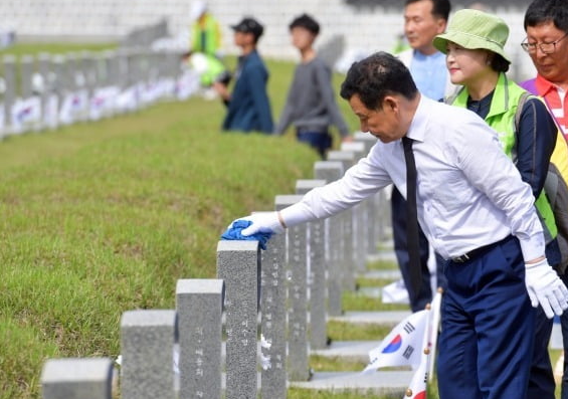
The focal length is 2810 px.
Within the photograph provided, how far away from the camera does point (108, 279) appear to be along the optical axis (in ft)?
41.4

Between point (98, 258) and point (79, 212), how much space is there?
296 cm

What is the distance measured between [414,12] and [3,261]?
14.1 feet

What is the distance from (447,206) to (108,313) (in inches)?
82.0

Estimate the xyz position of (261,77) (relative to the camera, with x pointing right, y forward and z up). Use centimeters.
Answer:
(-20, 2565, 111)

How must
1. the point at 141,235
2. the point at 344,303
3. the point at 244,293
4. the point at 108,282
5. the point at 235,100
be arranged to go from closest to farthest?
1. the point at 244,293
2. the point at 108,282
3. the point at 141,235
4. the point at 344,303
5. the point at 235,100

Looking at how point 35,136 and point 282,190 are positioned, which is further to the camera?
point 35,136

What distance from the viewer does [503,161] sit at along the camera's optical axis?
993 centimetres

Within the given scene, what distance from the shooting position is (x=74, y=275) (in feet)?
40.5

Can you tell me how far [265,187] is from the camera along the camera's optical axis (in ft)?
66.5

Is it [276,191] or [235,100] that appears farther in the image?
[235,100]

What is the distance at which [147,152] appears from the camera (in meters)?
23.2

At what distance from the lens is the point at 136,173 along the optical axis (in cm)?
2028

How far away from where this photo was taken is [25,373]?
10.1 m

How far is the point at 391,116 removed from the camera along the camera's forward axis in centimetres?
992

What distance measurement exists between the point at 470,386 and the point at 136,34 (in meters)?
62.9

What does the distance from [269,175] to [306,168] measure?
1.69 meters

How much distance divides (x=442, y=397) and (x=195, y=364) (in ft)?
5.31

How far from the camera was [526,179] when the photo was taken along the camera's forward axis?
10.6 metres

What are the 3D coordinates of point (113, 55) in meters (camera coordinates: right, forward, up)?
(-2.91, 47.73, 2.44)

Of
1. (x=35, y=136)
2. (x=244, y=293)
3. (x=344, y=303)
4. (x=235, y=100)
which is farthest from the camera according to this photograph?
(x=35, y=136)

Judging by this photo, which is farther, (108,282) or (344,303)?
(344,303)

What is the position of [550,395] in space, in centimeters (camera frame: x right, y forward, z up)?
(106, 1119, -78)
